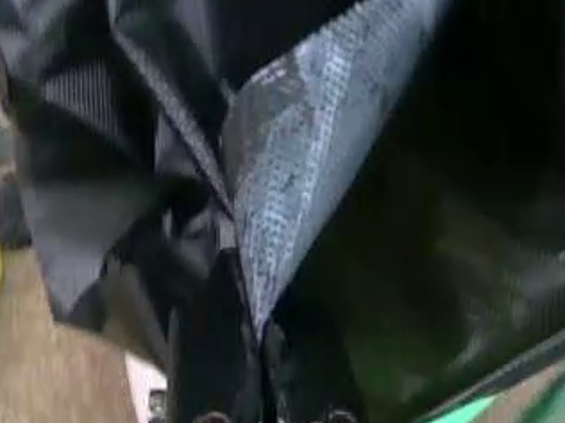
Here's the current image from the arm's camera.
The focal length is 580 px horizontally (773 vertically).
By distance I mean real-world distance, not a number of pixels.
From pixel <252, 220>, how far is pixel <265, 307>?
0.013 metres
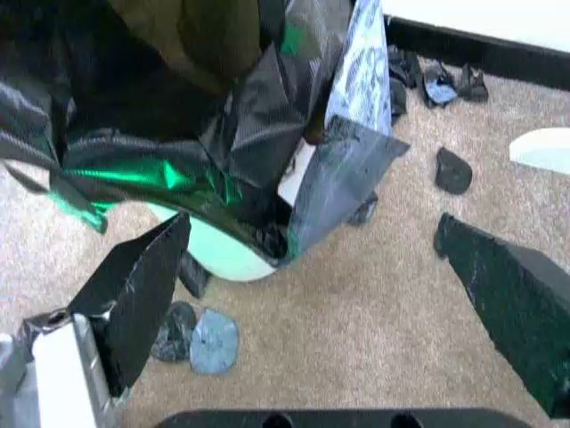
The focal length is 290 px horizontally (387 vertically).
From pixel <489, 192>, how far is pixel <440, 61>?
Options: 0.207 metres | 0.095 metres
0.207 metres
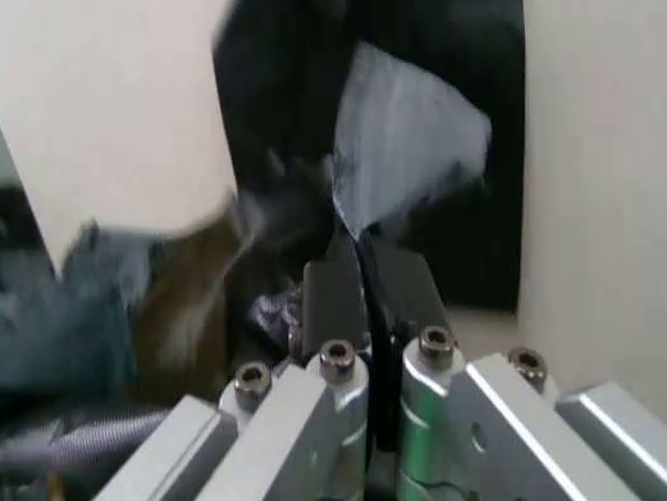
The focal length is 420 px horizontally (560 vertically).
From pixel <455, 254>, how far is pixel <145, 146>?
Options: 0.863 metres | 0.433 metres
0.433 metres
